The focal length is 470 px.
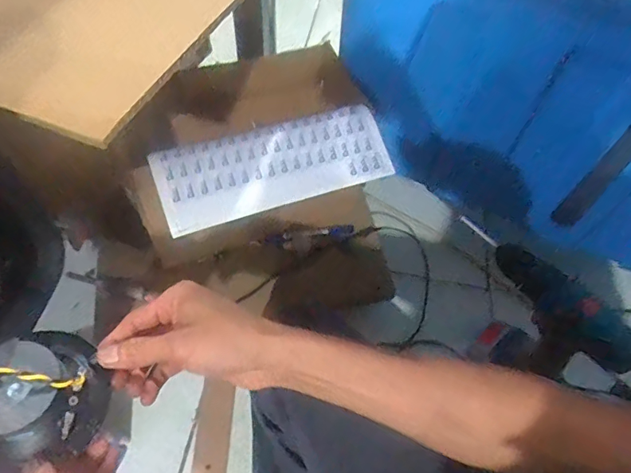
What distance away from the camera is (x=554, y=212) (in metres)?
0.654

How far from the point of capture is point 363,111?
0.561 metres

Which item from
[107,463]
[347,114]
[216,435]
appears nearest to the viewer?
[107,463]

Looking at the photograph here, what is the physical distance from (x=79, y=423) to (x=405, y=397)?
226 mm

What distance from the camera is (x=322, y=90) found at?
2.255 feet

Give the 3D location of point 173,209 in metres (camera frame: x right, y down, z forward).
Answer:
(-0.147, -0.028, 0.488)

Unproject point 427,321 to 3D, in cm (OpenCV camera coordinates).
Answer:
(17.8, 13.5, 75.0)

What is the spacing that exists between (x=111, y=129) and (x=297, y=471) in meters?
0.356

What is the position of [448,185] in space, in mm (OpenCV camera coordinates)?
(194, -74, 689)

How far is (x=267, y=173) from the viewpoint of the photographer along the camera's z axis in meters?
0.514

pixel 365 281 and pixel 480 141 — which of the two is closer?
pixel 480 141

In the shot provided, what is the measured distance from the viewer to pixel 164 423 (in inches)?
24.58

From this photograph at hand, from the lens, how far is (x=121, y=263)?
658mm

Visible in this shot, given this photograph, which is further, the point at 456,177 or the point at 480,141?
the point at 456,177

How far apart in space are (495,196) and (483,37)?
26.0 cm

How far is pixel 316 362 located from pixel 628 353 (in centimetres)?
38.2

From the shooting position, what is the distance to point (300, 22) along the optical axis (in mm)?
1217

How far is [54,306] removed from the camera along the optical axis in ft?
2.295

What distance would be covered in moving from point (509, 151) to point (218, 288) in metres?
0.427

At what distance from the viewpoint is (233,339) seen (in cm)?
32.9

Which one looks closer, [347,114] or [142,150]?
[347,114]

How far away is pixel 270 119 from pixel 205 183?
0.299m

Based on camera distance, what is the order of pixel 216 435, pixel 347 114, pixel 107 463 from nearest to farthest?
pixel 107 463
pixel 347 114
pixel 216 435
